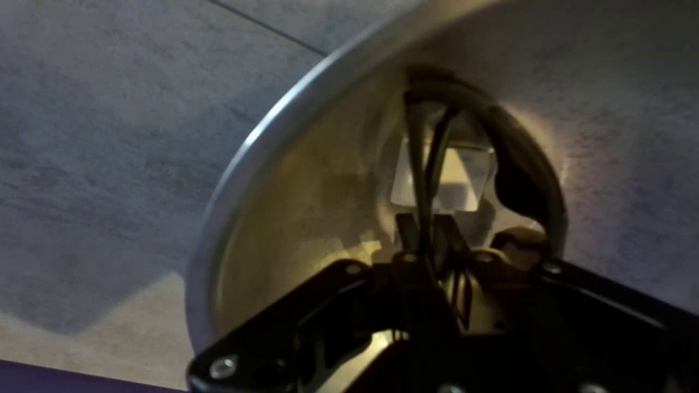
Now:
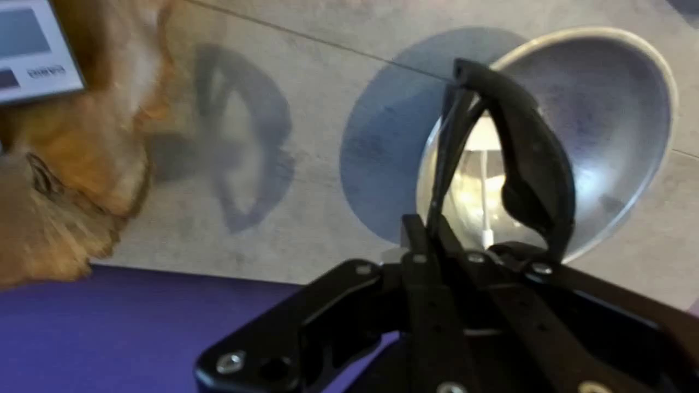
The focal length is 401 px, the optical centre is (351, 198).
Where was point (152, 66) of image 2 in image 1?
out of view
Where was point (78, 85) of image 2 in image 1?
out of view
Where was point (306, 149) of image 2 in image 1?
[63, 163]
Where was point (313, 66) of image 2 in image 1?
out of view
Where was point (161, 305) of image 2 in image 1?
out of view
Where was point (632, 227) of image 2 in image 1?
hidden
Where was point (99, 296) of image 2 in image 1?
out of view
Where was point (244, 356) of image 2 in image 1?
on the gripper
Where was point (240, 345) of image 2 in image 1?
on the gripper
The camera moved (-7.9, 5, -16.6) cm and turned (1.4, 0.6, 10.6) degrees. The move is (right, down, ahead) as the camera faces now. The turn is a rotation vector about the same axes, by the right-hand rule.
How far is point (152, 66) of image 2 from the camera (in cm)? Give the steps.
Same point in image 1: out of view, so can't triangulate
Depth by eye ≈ 23.0 cm
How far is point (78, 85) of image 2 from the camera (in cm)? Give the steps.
Same point in image 1: out of view, so can't triangulate
Depth by eye ≈ 24.1 cm
